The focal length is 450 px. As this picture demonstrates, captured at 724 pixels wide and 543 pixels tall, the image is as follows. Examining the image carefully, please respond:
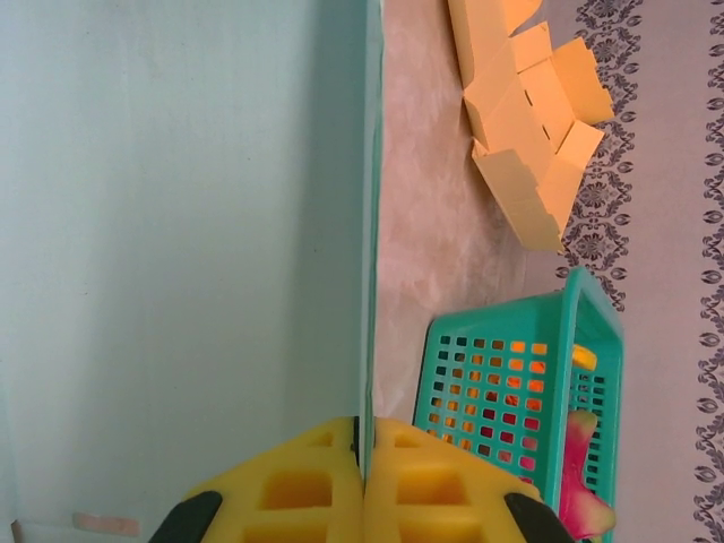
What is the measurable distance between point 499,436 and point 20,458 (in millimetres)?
226

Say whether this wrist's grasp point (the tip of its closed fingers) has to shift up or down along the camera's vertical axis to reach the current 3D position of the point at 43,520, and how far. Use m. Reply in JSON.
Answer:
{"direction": "down", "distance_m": 0.042}

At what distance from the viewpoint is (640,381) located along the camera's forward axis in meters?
0.432

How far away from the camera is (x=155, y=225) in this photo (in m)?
0.156

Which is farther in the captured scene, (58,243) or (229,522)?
(58,243)

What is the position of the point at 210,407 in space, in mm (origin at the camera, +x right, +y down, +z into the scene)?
(-57, 50, 168)

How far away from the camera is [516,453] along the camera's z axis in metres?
0.248

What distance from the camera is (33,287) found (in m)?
0.134

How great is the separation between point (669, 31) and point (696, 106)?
3.91 inches

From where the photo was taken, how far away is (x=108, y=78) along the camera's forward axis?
14.5cm

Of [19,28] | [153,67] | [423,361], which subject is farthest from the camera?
[423,361]

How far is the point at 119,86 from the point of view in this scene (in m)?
0.147

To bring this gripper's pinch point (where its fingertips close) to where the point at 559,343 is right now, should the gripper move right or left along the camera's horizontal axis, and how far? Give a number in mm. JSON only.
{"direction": "right", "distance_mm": 106}

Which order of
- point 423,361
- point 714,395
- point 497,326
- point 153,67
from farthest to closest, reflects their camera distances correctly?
1. point 714,395
2. point 423,361
3. point 497,326
4. point 153,67

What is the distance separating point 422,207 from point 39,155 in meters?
0.233

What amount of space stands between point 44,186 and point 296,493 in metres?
0.123

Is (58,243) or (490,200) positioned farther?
(490,200)

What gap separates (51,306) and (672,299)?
498 millimetres

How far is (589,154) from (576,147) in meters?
0.017

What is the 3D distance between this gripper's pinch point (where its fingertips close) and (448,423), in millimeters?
213

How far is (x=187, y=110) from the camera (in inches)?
6.39

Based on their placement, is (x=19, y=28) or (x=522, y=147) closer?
(x=19, y=28)

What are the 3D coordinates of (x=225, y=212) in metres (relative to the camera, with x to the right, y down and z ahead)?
(-0.052, -0.024, 0.169)

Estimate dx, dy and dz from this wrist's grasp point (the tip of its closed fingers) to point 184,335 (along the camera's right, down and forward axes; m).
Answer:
(-0.066, -0.014, 0.069)

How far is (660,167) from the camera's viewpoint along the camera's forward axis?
1.516ft

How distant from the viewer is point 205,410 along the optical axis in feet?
0.548

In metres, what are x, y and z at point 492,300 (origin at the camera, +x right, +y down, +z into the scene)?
(0.127, 0.023, 0.435)
